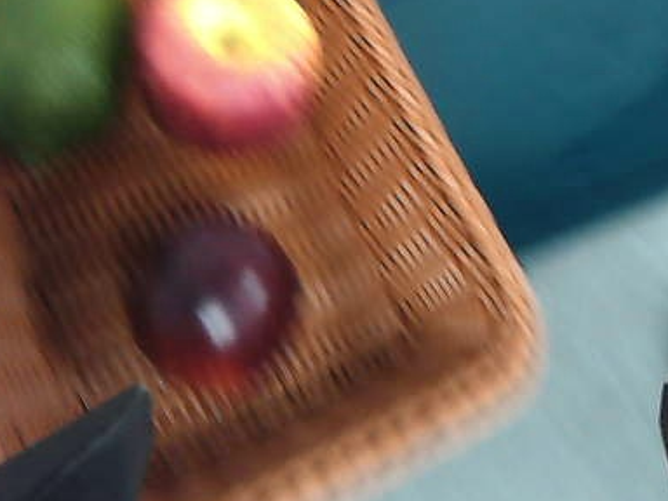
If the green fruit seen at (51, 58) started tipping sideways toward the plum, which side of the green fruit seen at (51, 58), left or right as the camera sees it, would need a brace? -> right
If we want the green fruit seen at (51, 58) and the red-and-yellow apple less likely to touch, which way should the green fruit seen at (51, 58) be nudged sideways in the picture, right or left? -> left
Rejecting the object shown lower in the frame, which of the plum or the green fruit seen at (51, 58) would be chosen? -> the green fruit
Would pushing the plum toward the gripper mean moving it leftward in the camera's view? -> no
